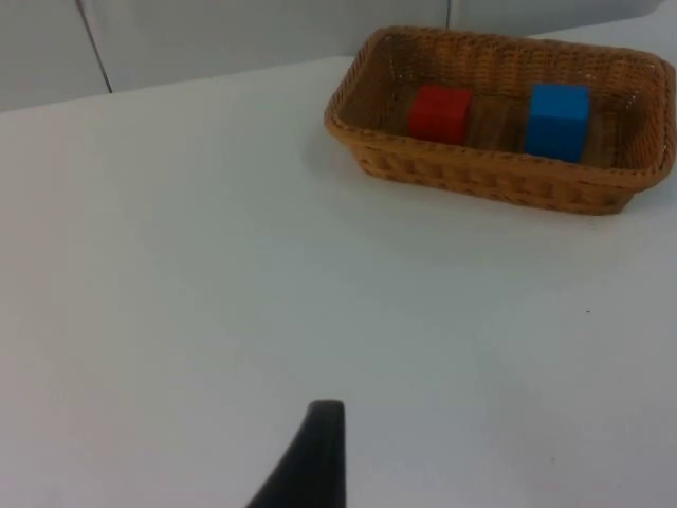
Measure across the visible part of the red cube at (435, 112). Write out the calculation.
Real size: about 5.2 cm
Edges: (410, 109), (468, 118)
Apparent size = sqrt((468 - 410)^2 + (118 - 109)^2) = 59 px
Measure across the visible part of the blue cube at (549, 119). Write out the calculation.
Real size: about 4.8 cm
Edges: (529, 117), (586, 125)
Apparent size = sqrt((586 - 529)^2 + (125 - 117)^2) = 58 px
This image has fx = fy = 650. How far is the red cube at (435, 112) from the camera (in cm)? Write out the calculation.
Depth = focal length * real size / apparent size = 650 * 5.2 / 59 = 57.3 cm
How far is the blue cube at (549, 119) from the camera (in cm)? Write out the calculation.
Depth = focal length * real size / apparent size = 650 * 4.8 / 58 = 53.8 cm
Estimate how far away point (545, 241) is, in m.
0.55
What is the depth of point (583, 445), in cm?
43.0
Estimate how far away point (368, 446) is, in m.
0.44
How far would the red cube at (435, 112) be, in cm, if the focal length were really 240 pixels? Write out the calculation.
Depth = focal length * real size / apparent size = 240 * 5.2 / 59 = 21.2 cm
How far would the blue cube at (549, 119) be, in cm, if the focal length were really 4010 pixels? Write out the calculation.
Depth = focal length * real size / apparent size = 4010 * 4.8 / 58 = 331.9 cm
